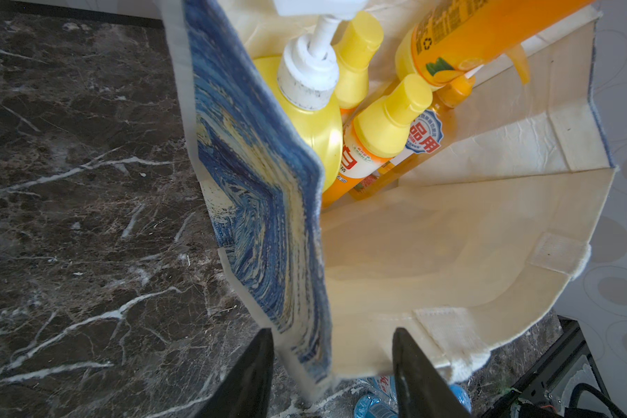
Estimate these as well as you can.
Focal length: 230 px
Prompt: The bag near 519,205 stays where it is. Does the small yellow-capped bottle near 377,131 need to be moved left or right to reach it?
A. left
B. right
Response: B

Prompt: Which way, up or down in the image, would the bag near 519,205 have to slide to end up at the small yellow-capped bottle?
A. down
B. up
Response: B

